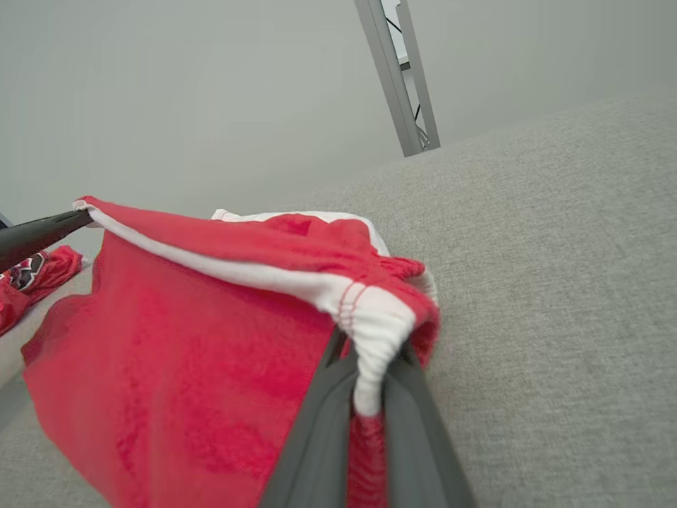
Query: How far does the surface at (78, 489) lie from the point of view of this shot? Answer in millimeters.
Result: 158 millimeters
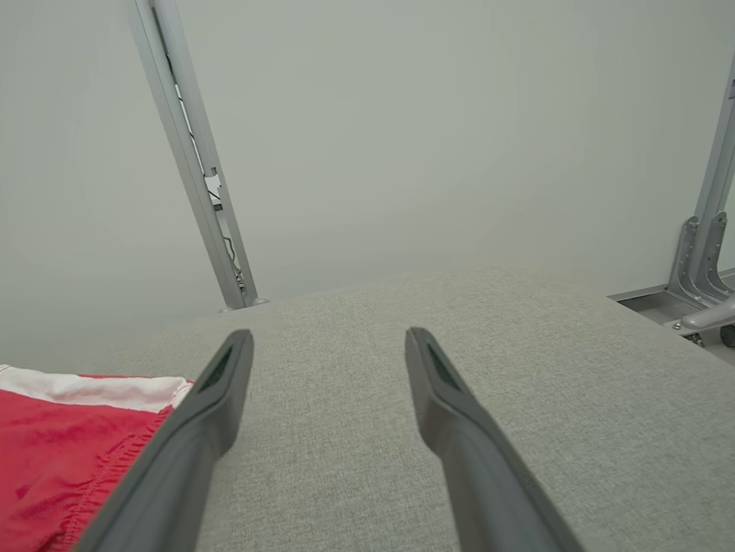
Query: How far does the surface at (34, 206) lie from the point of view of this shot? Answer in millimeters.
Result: 569 millimeters
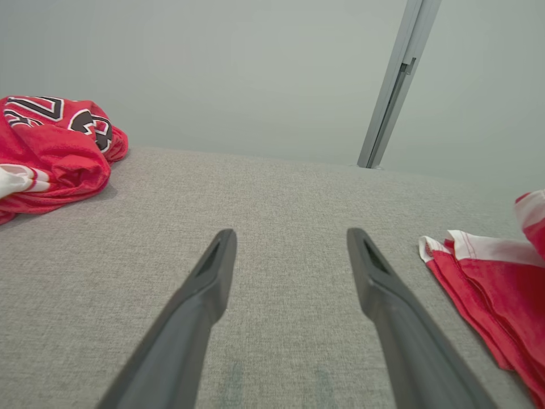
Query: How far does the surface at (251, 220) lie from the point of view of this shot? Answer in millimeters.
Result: 262 millimeters
